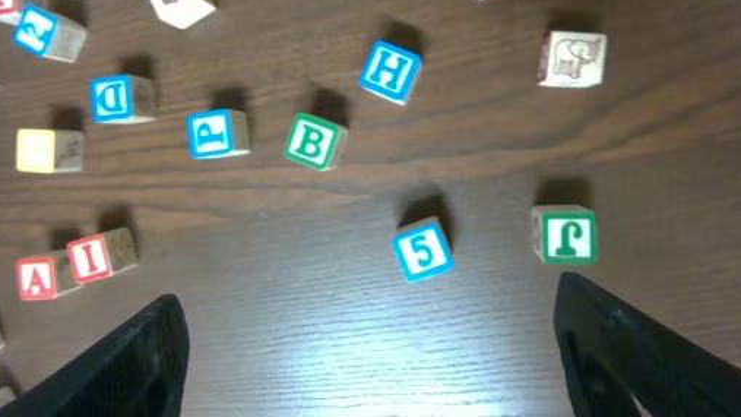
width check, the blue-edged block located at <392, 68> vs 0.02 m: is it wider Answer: Yep.
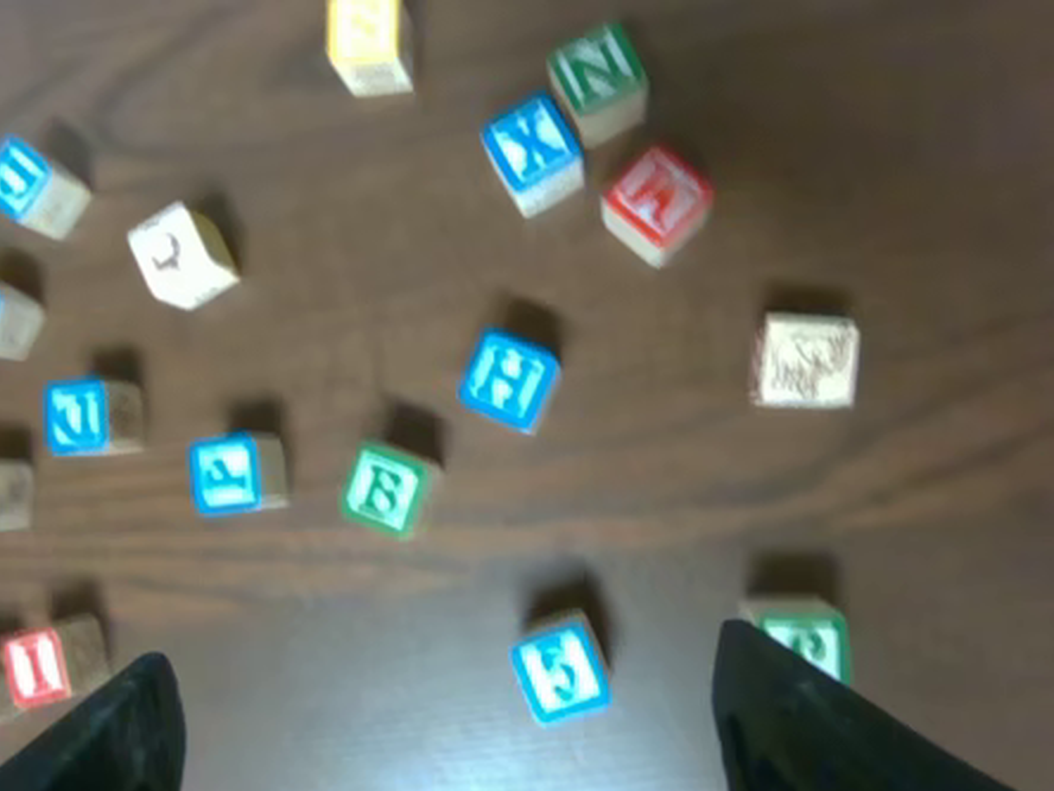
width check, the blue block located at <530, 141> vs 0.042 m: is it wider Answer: Nope.
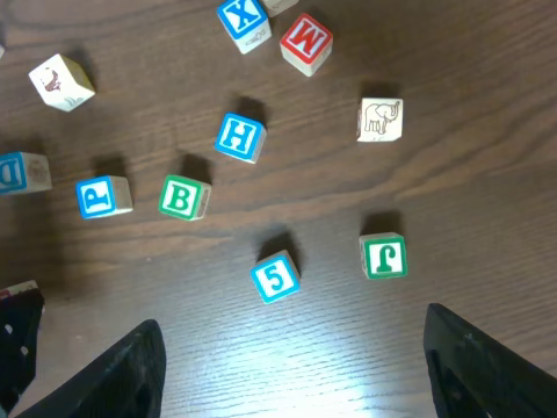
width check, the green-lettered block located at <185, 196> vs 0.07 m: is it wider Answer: Nope.
